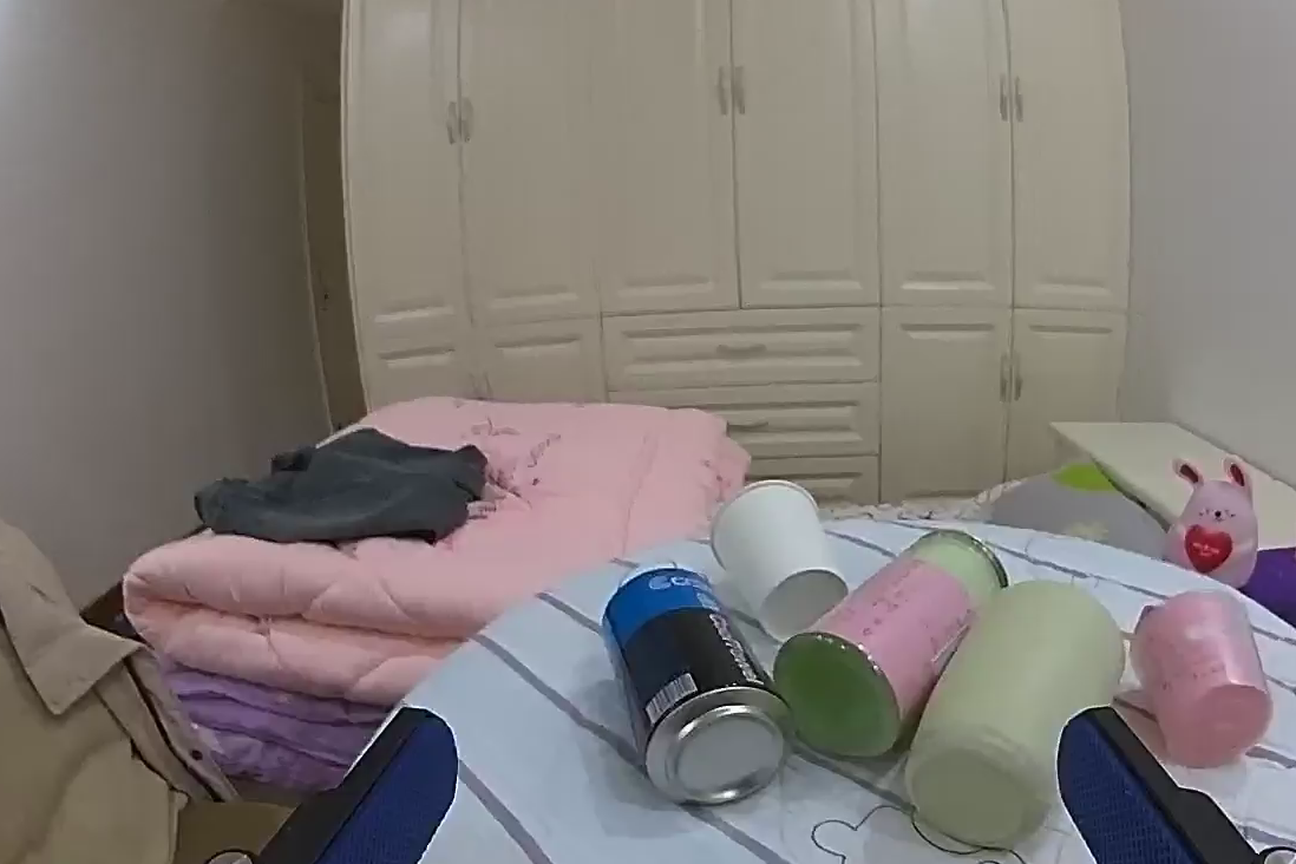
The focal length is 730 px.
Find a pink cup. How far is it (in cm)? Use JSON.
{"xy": [1191, 650], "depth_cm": 28.7}
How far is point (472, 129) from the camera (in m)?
1.798
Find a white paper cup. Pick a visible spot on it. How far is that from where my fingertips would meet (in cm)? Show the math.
Where the fingertips would meet: pixel (751, 690), depth ≈ 13.1 cm
White paper cup: pixel (771, 538), depth ≈ 41.6 cm
Ahead = object depth − fingertip depth = 41.6 − 13.1 = 28.5 cm
Right of the fingertips ≈ 1.1 cm
Down from the fingertips ≈ -1.3 cm
Straight-line distance = √(ahead² + right² + down²) = √(28.5² + 1.1² + (-1.3)²) = 28.6 cm
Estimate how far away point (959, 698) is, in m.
0.264
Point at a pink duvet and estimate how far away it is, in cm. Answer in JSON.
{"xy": [588, 485], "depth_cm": 118.8}
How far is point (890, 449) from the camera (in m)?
2.133
